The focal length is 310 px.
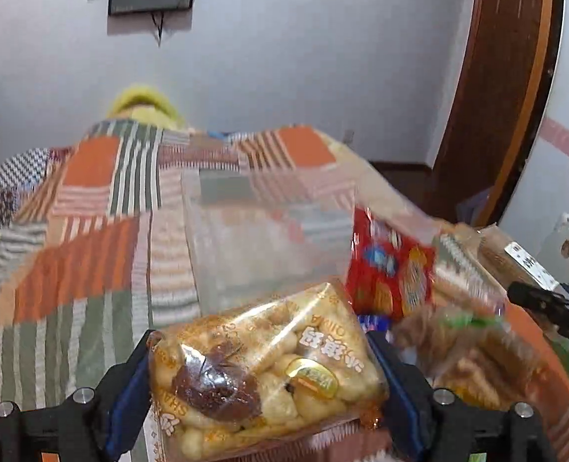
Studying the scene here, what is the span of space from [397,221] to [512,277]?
23.7 cm

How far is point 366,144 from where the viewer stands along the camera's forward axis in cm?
198.0

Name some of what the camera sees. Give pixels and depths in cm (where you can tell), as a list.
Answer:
- biscuit pack (477, 360): 18.2 cm
- patchwork bedspread (75, 281): 26.8 cm
- red snack bag (389, 270): 23.9 cm
- clear plastic box (264, 236)

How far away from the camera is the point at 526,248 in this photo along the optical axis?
1.01m

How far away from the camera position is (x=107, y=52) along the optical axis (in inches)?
42.64

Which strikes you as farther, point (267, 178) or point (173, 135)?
point (173, 135)

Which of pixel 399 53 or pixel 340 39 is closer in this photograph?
pixel 340 39

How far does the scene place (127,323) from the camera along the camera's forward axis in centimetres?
23.9

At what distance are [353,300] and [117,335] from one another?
0.20m

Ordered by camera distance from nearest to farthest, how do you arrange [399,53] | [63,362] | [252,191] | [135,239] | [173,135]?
[63,362] < [135,239] < [252,191] < [173,135] < [399,53]

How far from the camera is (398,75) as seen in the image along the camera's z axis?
172.0cm

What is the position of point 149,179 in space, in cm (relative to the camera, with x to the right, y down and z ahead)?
(-26.3, -10.5, 55.3)

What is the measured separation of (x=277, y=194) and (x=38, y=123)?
140.1 centimetres

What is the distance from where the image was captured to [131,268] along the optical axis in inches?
11.45

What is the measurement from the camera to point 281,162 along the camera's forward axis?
711 millimetres

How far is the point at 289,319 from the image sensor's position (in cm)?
9.1

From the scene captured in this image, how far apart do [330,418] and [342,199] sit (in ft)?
1.86

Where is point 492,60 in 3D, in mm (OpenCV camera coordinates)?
(1408, -1175, 1454)
